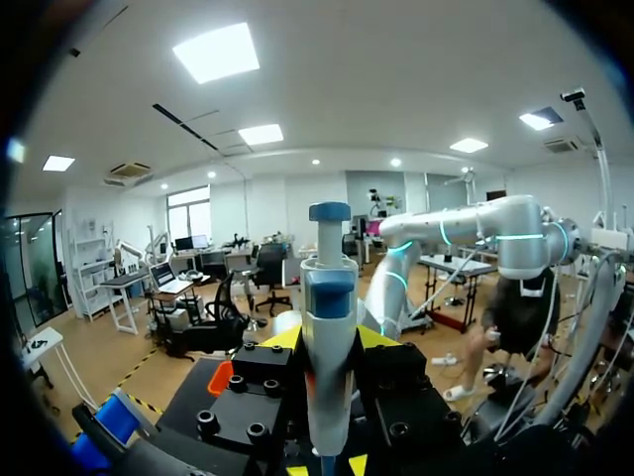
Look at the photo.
1. The surface at [460, 341] is how far from the camera?
5.7 feet
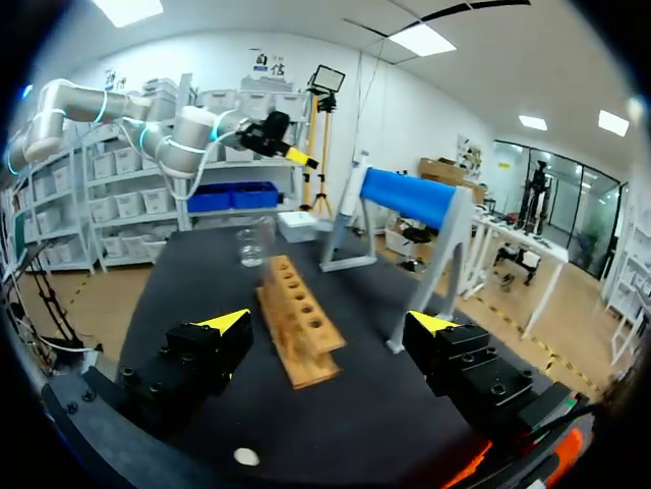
2. The rack at [299, 321] is how far from the camera?
0.9 feet
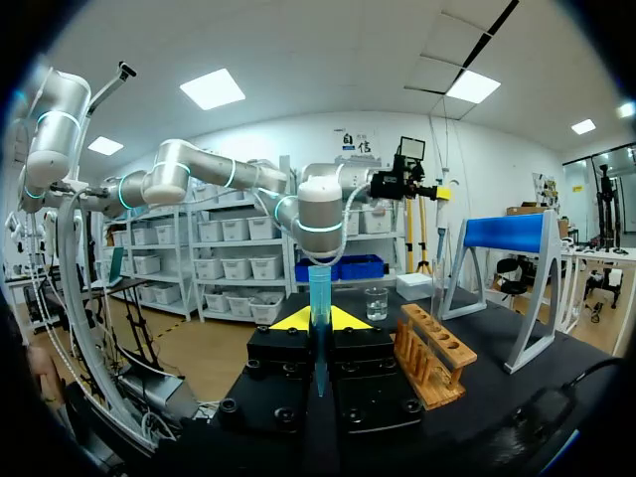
3. The surface at [207, 304] is how far from the camera?
7.7 feet
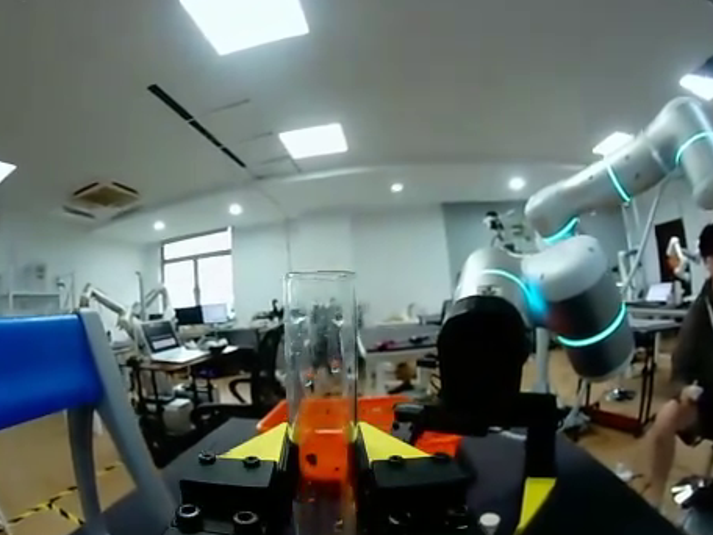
4. The surface at [86, 183] is how far from the camera?
9.1 feet
